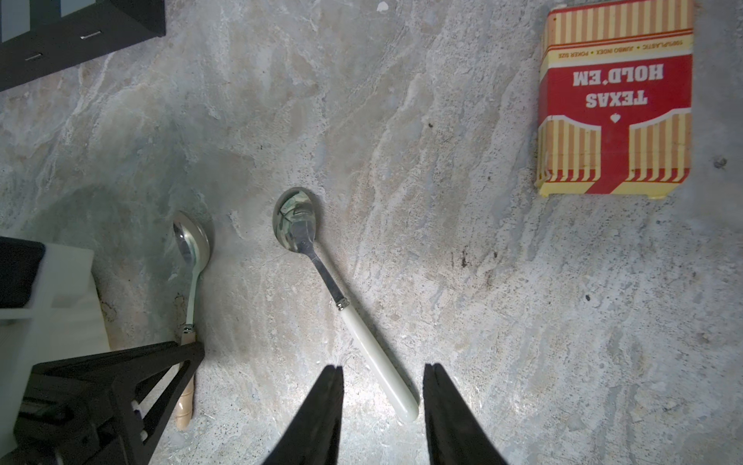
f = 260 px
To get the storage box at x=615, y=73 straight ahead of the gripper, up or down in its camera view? Up.
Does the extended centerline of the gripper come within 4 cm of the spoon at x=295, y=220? No.
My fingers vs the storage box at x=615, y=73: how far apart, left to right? Right by 12.4 cm.
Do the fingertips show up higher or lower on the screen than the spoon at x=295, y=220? Lower.
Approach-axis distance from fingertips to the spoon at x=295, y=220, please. Roughly 11.3 cm.
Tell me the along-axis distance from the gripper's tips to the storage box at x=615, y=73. Roughly 9.4 cm.
